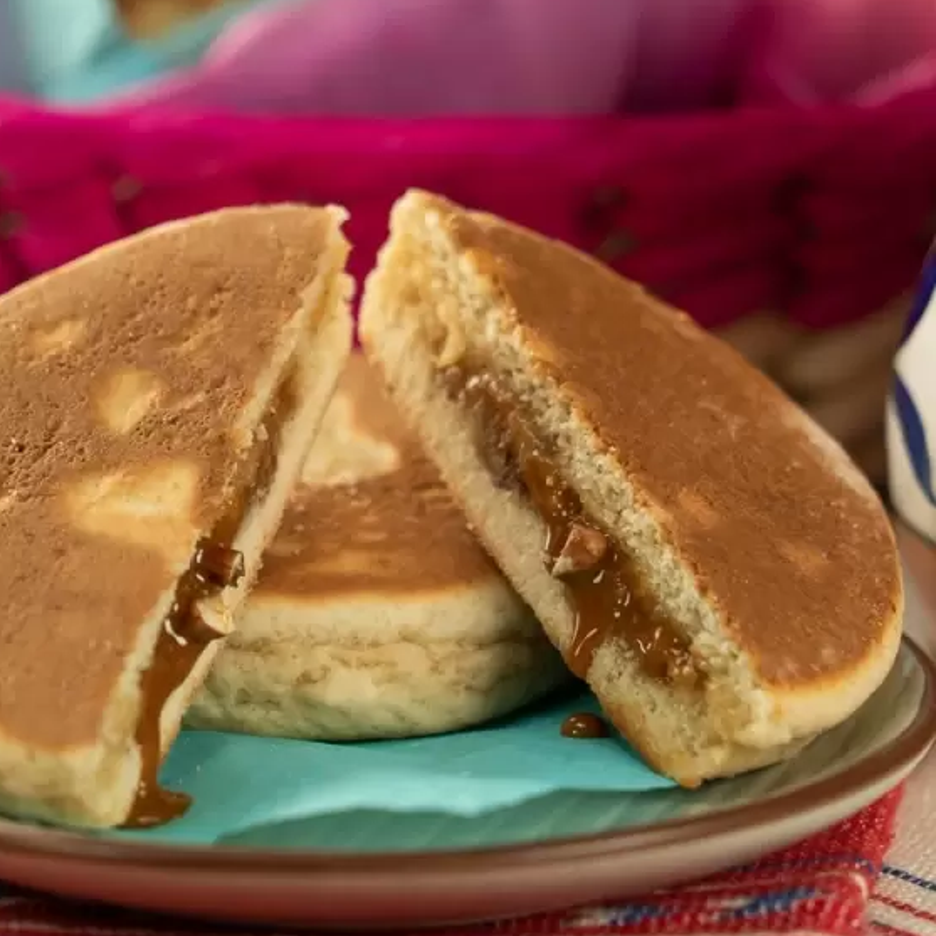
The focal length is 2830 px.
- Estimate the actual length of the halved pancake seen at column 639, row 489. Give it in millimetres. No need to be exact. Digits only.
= 90
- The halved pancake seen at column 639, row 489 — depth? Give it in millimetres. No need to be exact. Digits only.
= 369
